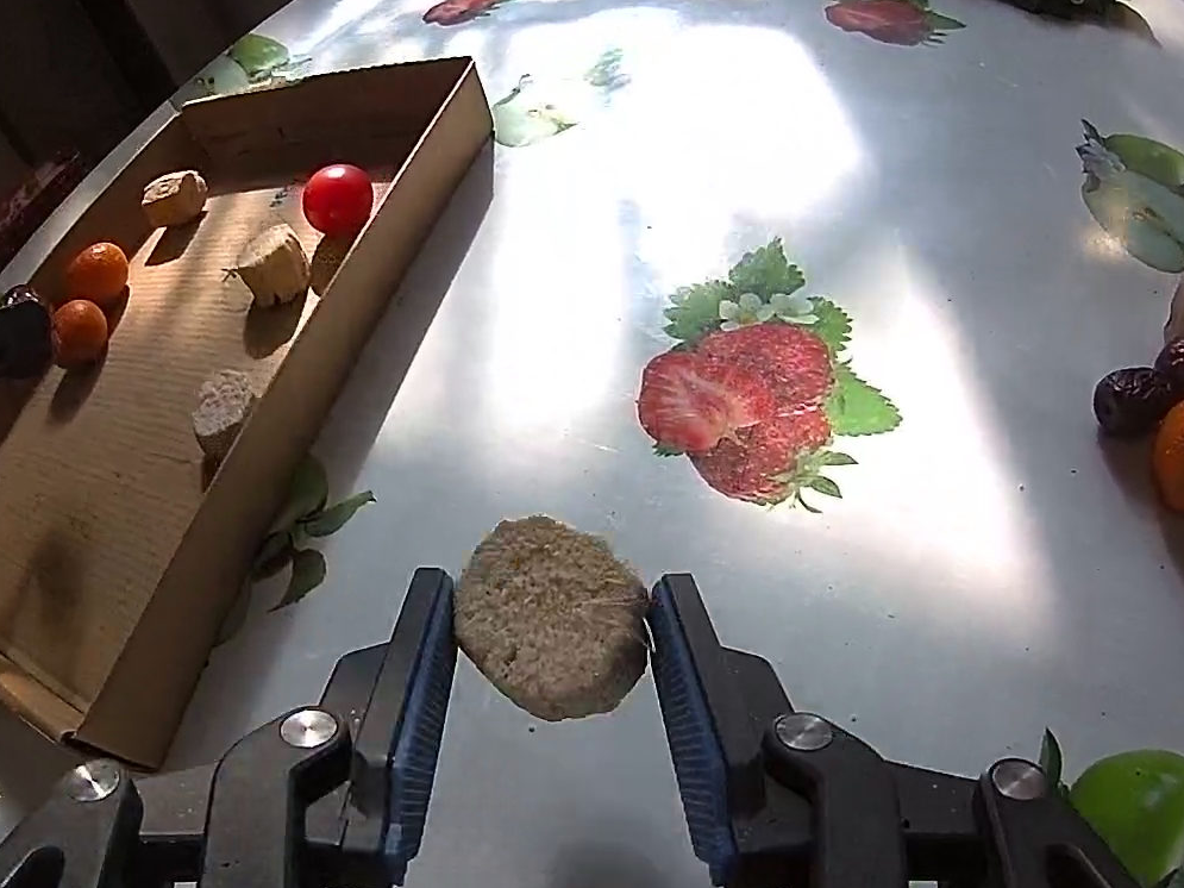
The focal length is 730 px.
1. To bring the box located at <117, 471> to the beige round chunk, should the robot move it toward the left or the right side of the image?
right
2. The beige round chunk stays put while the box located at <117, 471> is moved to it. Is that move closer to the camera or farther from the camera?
closer
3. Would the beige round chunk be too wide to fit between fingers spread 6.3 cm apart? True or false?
false
